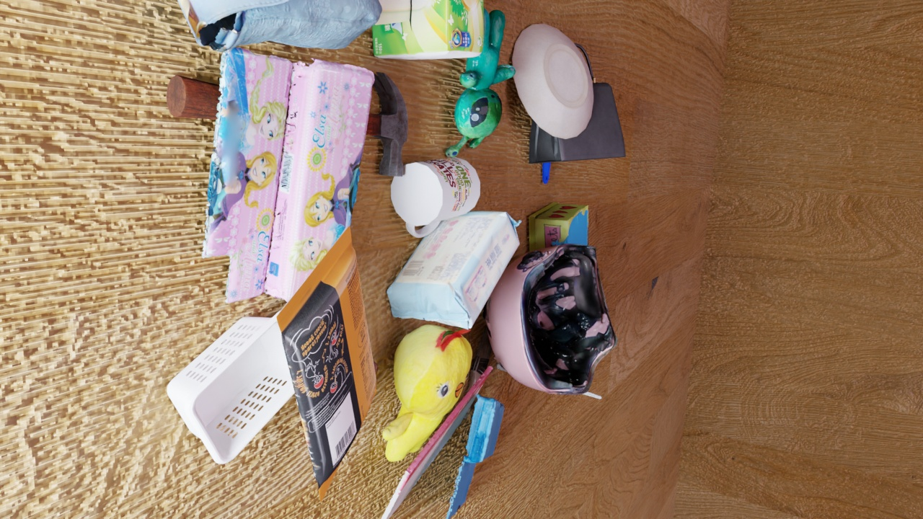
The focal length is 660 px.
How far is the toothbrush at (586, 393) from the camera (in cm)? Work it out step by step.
Opposite edges: (496, 366), (602, 398)
True span across the view ≈ 18.1 cm
Span in the image = √((602 - 496)² + (398 - 366)²) = 111 px
Depth = focal length · true span / span in the image = 660 · 18.1 / 111 = 107.6 cm
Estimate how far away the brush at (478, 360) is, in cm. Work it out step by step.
Opposite edges: (483, 326), (475, 384)
True span across the view ≈ 9.3 cm
Span in the image = √((483 - 475)² + (384 - 326)²) = 59 px
Depth = focal length · true span / span in the image = 660 · 9.3 / 59 = 104.0 cm
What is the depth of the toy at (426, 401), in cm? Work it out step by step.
Opposite edges: (423, 325), (402, 460)
True span across the view ≈ 17.6 cm
Span in the image = √((423 - 402)² + (460 - 325)²) = 137 px
Depth = focal length · true span / span in the image = 660 · 17.6 / 137 = 84.8 cm
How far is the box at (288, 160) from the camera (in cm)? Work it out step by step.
Opposite edges: (275, 56), (241, 300)
True span across the view ≈ 22.7 cm
Span in the image = √((275 - 241)² + (300 - 56)²) = 246 px
Depth = focal length · true span / span in the image = 660 · 22.7 / 246 = 60.9 cm
